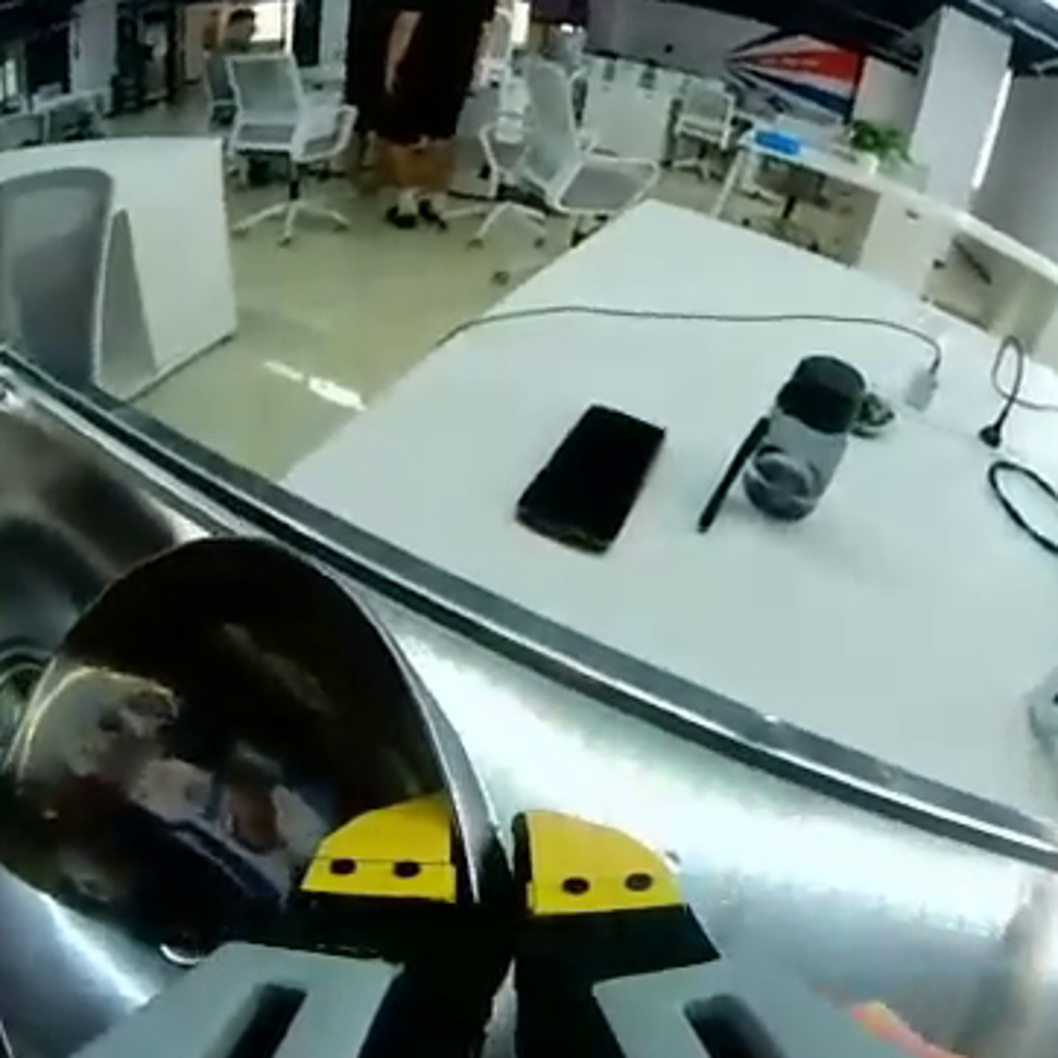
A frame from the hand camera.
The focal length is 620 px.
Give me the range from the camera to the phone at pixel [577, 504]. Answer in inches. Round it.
18 in, roughly.
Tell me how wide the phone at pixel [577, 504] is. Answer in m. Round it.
Roughly 0.08 m.
